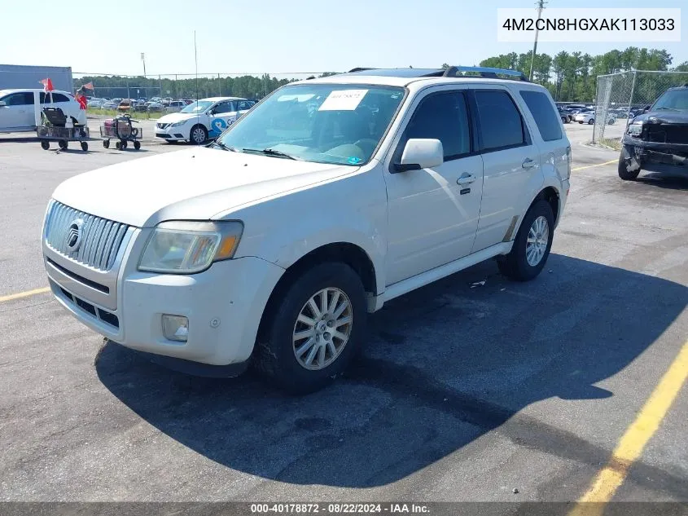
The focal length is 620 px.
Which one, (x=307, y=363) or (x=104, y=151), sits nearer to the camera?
(x=307, y=363)

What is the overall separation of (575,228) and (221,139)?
5.81m

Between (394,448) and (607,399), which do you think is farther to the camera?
(607,399)

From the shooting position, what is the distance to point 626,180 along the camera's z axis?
542 inches

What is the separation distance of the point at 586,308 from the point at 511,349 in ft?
4.38

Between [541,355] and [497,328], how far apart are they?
1.80 feet

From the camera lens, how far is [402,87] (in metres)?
4.57

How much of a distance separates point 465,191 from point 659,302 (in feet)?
7.80

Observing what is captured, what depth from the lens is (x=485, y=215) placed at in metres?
5.22

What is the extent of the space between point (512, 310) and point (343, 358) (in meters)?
2.07

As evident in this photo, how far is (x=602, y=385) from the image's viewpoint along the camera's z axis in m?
4.08

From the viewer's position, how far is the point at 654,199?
37.8 feet

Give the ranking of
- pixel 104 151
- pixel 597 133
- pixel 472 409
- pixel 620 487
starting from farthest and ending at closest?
pixel 597 133
pixel 104 151
pixel 472 409
pixel 620 487

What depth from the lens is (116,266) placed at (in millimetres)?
3279

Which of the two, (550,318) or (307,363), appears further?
(550,318)

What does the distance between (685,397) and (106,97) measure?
51.4 m

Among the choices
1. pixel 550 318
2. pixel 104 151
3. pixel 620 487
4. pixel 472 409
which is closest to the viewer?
pixel 620 487

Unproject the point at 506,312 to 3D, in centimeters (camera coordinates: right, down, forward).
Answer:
(141, 48, 538)

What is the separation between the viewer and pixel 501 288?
600 centimetres

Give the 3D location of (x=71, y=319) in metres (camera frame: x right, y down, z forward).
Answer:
(-2.14, 0.48, 4.84)

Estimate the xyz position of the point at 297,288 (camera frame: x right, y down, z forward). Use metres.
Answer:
(-0.27, 0.17, 3.52)

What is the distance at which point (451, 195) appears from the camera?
4691 mm

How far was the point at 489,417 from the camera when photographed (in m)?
3.62
